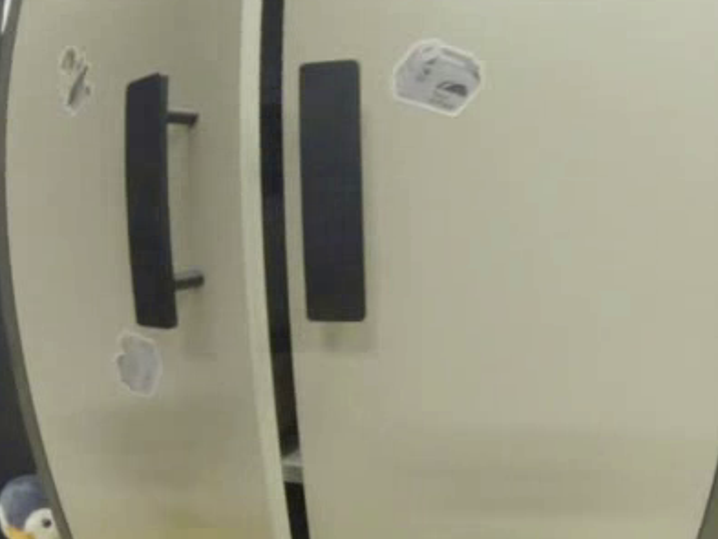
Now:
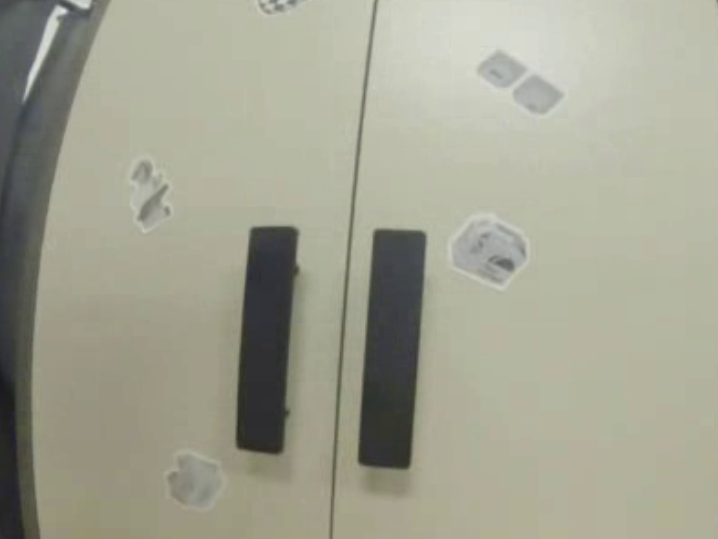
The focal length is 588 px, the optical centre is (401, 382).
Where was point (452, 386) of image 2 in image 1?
[407, 226]
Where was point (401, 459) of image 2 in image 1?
[355, 310]
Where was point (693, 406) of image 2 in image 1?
[689, 240]
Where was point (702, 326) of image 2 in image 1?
[692, 149]
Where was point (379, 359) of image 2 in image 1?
[317, 201]
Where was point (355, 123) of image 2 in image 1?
out of view
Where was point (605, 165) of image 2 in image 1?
out of view
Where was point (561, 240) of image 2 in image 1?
[517, 60]
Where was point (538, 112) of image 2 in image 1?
out of view
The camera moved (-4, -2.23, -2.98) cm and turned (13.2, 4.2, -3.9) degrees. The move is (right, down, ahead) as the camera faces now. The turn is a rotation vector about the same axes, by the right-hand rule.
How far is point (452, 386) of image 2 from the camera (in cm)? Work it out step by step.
Match in image 1: (407, 226)
Lens distortion: too large to triangulate
Estimated depth ≈ 30.6 cm
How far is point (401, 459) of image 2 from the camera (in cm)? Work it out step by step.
Match in image 1: (355, 310)
Lens distortion: too large to triangulate
Estimated depth ≈ 28.9 cm
